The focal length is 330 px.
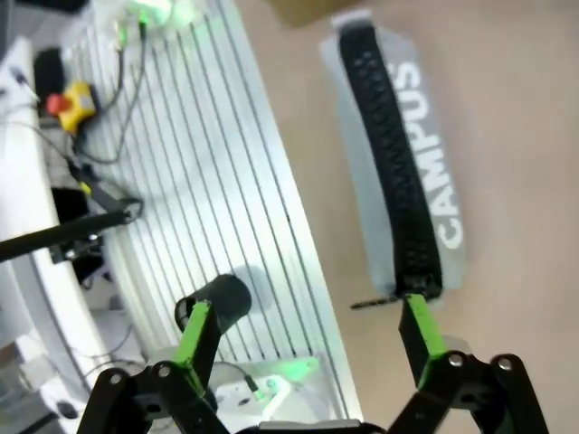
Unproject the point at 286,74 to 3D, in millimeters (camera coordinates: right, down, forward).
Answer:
(-3, -142, 294)

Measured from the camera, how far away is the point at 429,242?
0.653 ft

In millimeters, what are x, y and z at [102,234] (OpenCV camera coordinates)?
(-390, 23, 614)

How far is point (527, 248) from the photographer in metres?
0.247

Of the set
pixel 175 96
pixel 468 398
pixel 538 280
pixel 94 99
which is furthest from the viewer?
pixel 94 99

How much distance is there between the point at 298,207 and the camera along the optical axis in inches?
18.21

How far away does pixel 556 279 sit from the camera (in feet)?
0.788

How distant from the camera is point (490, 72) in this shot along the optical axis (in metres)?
0.230

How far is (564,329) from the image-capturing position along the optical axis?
242mm

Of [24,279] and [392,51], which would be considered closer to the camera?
[392,51]

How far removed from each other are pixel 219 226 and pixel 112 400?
44.3cm

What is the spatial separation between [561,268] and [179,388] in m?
0.329

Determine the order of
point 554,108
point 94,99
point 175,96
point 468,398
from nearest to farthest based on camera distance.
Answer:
1. point 468,398
2. point 554,108
3. point 175,96
4. point 94,99

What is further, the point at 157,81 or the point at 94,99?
the point at 94,99

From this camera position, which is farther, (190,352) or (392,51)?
(392,51)

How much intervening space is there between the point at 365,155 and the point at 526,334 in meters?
0.250

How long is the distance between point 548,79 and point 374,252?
23.0 centimetres

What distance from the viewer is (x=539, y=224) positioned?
0.240m

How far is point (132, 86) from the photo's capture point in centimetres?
52.0

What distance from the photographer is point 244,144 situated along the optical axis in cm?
47.1

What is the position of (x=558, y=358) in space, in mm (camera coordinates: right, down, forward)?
(289, 145, 248)

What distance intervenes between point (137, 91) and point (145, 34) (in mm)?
107

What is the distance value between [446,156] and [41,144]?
27.03 inches
